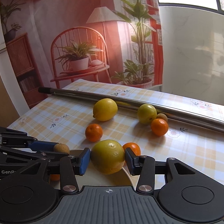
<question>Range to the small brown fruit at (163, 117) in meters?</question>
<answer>~0.279 m</answer>
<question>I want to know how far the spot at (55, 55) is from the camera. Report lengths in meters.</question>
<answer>~0.812 m</answer>
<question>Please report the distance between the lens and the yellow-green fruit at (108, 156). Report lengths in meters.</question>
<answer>~0.127 m</answer>
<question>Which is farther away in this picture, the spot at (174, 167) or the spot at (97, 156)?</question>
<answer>The spot at (97, 156)</answer>
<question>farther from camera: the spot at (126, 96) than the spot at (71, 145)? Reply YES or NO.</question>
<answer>YES</answer>
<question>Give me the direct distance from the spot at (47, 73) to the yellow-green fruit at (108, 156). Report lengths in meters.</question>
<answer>~0.943 m</answer>
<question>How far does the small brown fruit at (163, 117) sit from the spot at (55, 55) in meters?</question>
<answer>~0.859 m</answer>
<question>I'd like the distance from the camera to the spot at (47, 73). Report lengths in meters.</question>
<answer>~0.864 m</answer>
